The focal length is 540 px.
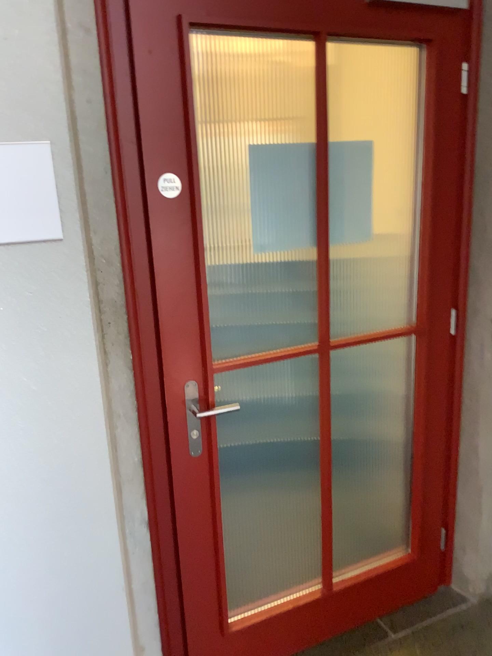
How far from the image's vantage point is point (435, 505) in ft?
6.75

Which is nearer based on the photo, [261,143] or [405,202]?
[261,143]

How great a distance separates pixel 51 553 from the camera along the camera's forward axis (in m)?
1.39

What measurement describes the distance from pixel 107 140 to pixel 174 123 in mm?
207

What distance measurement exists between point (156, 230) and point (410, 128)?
88cm

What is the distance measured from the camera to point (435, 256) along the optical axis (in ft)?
5.91

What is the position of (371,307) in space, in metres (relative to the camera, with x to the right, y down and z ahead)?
(0.41, -0.04, 1.76)

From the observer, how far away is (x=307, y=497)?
5.92 feet

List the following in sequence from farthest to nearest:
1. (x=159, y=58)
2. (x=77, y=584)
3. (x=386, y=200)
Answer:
(x=386, y=200) > (x=77, y=584) > (x=159, y=58)

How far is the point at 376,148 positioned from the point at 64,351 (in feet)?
3.58

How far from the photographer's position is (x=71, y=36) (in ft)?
3.74

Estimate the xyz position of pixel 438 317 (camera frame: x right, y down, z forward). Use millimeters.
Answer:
(663, -10, 1862)

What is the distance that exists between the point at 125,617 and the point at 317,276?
43.6 inches

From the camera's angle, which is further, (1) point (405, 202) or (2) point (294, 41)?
(1) point (405, 202)

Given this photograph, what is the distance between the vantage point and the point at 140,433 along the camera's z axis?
145 cm

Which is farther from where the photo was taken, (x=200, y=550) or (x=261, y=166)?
(x=200, y=550)

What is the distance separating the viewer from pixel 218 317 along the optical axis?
1538 millimetres

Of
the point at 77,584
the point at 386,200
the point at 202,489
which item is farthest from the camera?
the point at 386,200

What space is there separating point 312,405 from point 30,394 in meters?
0.83

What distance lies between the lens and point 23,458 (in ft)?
4.31

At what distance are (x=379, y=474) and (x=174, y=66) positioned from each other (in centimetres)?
146

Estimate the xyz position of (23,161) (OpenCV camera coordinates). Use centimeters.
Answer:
(-48, -35, 118)

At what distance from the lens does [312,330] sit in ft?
5.38
